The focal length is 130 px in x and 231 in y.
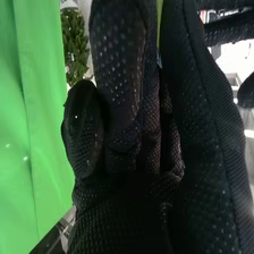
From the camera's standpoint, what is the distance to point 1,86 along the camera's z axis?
0.908m
